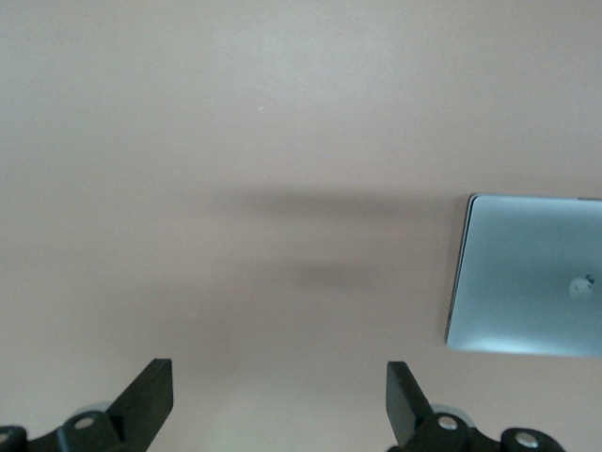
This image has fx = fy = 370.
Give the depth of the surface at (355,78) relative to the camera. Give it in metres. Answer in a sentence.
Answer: From the lens, the surface at (355,78) is about 0.393 metres away.
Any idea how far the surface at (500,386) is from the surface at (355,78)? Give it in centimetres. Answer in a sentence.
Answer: Measured in 3D, the distance from the surface at (500,386) to the surface at (355,78) is 45.0 centimetres.
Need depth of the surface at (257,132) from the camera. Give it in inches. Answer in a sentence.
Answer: The surface at (257,132) has a depth from the camera of 16.2 inches.
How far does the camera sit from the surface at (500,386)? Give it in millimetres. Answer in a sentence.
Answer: The camera is separated from the surface at (500,386) by 499 millimetres.
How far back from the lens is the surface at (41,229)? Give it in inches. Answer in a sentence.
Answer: The range from the camera to the surface at (41,229) is 17.8 inches.
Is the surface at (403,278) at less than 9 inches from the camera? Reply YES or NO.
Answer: NO
